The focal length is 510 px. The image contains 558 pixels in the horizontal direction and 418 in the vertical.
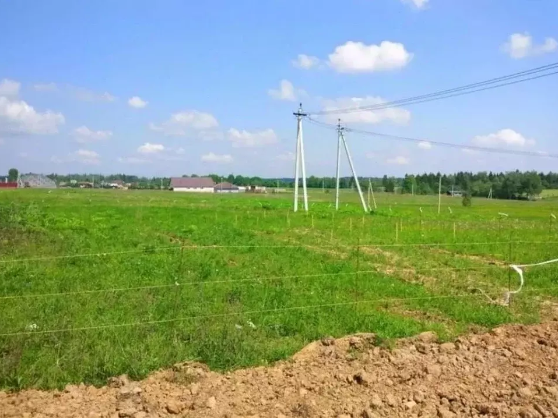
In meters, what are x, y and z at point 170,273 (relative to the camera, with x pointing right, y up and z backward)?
(-2.29, -1.37, -10.83)

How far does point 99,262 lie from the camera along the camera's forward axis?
39.2ft

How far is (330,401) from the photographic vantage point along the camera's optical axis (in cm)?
497

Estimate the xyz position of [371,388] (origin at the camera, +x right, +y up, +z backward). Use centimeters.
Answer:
(94, -184, -527)

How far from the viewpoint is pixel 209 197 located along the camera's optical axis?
7207cm

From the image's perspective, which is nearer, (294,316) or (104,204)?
(294,316)

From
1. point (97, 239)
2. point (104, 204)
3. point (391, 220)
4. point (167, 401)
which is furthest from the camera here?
point (104, 204)

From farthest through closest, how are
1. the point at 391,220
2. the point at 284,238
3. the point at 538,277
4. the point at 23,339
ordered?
the point at 391,220, the point at 284,238, the point at 538,277, the point at 23,339

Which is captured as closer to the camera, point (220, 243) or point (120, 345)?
point (120, 345)

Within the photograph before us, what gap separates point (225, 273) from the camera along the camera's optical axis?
1117 cm

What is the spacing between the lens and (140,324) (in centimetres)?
677

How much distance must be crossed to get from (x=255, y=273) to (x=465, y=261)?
7.10m

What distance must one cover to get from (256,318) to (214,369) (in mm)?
2024

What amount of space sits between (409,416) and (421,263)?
10.1 m

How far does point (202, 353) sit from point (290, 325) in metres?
1.73

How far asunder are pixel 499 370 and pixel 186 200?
53.9m

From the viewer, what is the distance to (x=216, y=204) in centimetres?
4890

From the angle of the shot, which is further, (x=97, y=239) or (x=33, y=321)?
(x=97, y=239)

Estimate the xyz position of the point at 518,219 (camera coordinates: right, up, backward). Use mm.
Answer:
(17645, -758, -38071)

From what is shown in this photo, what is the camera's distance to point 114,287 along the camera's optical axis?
944 centimetres

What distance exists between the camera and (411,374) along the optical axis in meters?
5.61

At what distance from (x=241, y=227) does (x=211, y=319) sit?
1547 cm

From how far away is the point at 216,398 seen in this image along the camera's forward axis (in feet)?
16.5
